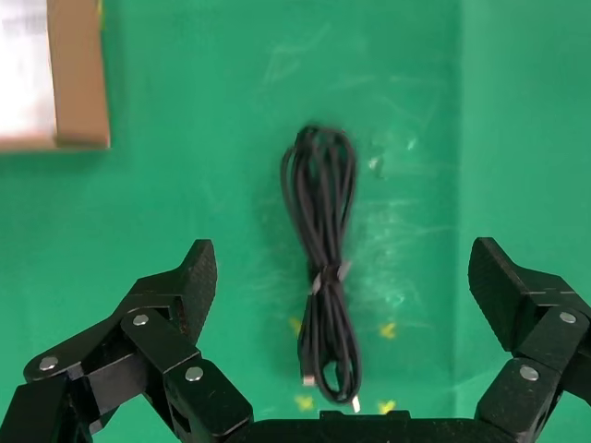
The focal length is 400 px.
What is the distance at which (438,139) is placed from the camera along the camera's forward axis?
0.253 meters

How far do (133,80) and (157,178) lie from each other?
0.223 feet

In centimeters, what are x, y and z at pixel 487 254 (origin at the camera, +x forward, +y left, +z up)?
(13.8, -6.8, -1.2)

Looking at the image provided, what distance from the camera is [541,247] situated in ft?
0.826

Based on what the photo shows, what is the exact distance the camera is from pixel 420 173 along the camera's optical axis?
0.257 meters

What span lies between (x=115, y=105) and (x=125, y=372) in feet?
0.763

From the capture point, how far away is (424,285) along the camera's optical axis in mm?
268

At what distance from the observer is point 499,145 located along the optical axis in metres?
0.247

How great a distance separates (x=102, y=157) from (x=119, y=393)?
229mm

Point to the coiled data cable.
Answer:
(329, 268)

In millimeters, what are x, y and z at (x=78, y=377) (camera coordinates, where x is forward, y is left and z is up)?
(95, 50, -36)

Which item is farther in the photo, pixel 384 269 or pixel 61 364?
pixel 384 269

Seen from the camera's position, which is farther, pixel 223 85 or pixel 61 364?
pixel 223 85

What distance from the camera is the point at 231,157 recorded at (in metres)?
0.279

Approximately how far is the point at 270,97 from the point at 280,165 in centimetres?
4.5

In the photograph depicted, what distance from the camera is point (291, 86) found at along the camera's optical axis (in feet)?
0.868

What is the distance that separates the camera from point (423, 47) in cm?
24.7
